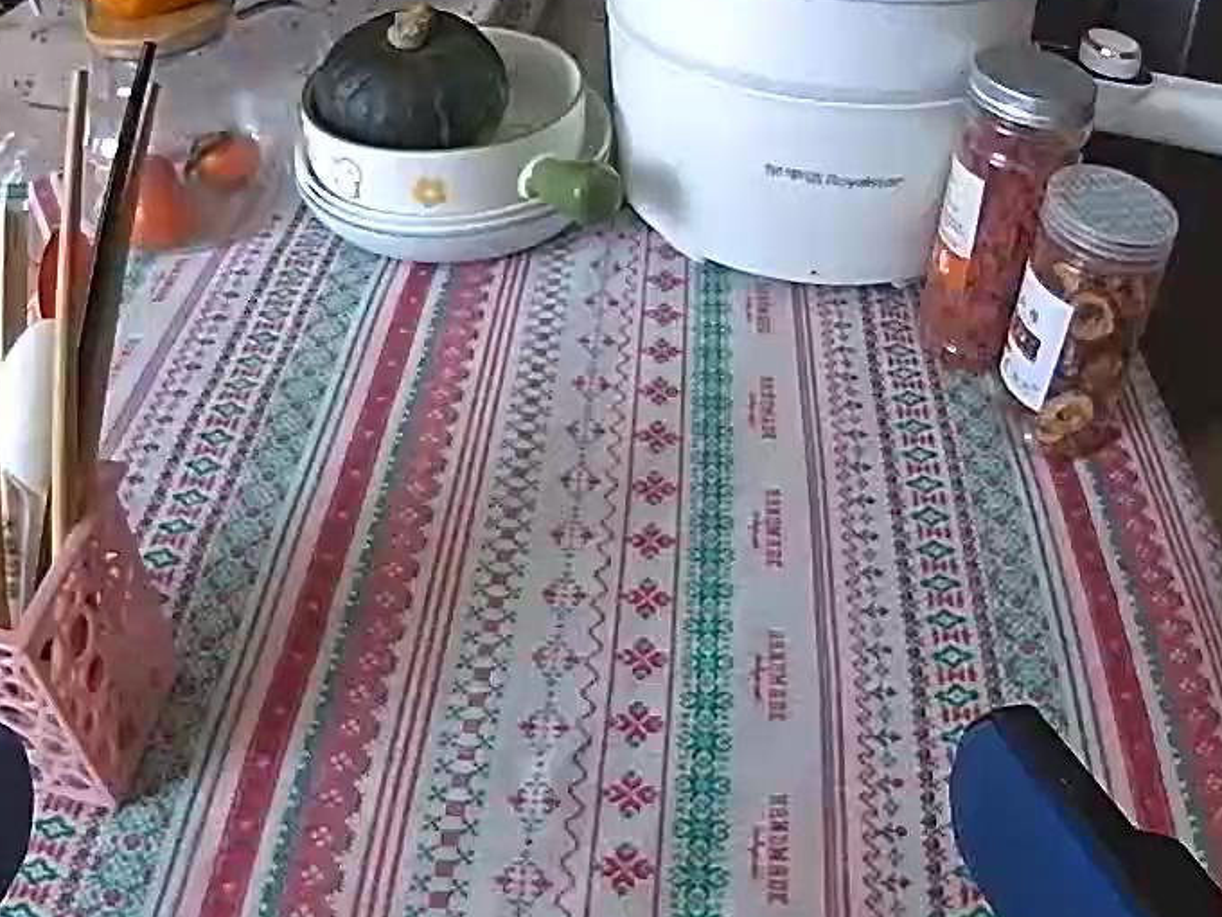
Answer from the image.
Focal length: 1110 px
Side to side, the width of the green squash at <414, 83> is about 10.0 cm.
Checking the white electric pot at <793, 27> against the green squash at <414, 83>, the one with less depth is the white electric pot.
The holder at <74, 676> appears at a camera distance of 31.7 cm.
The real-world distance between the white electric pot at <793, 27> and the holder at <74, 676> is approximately 37.3 cm.
